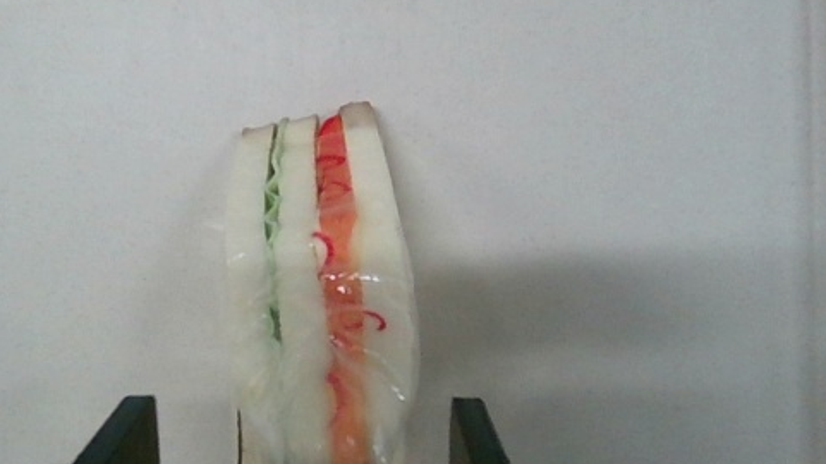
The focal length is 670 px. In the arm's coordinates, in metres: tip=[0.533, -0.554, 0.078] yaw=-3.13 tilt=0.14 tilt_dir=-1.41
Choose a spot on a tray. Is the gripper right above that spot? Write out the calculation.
Tray: at (627, 129)
Where the gripper would land: (307, 419)
Offset right in the picture ≈ 0.106 m
Offset up in the picture ≈ 0.076 m
Picture right, in the arm's axes = (cos(yaw), sin(yaw)) = (cos(-3.13), sin(-3.13)) = (-1.000, -0.012)
Picture up, in the arm's axes = (-sin(yaw), cos(yaw)) = (0.012, -1.000)
Move = offset right * picture right + offset up * picture up = 0.106 * (-1.000, -0.012) + 0.076 * (0.012, -1.000) = (-0.105, -0.077) m
New position = tip + move = (0.533, -0.554) + (-0.105, -0.077) = (0.428, -0.631) m
Length of the move = sqrt((-0.105)^2 + (-0.077)^2) = 0.130 m
Lined up (within 0.02 m)? 0.130 >= 0.02, so no
